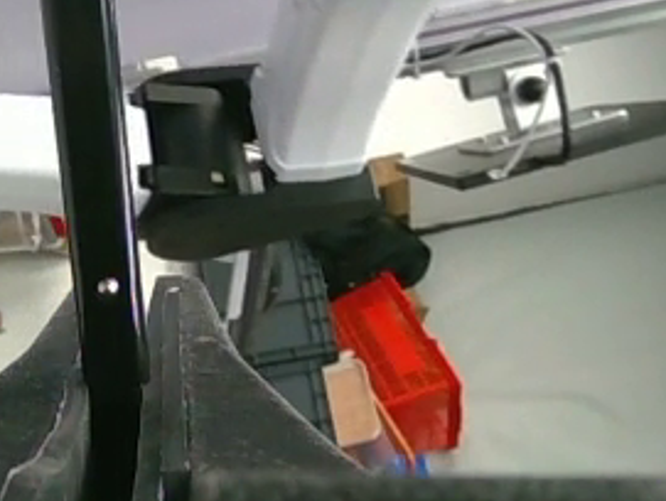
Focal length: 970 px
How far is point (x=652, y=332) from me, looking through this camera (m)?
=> 3.154 m
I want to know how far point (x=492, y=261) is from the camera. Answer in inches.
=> 130.3 in
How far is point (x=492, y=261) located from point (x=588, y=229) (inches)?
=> 13.4 in
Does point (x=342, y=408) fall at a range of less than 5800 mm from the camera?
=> Yes
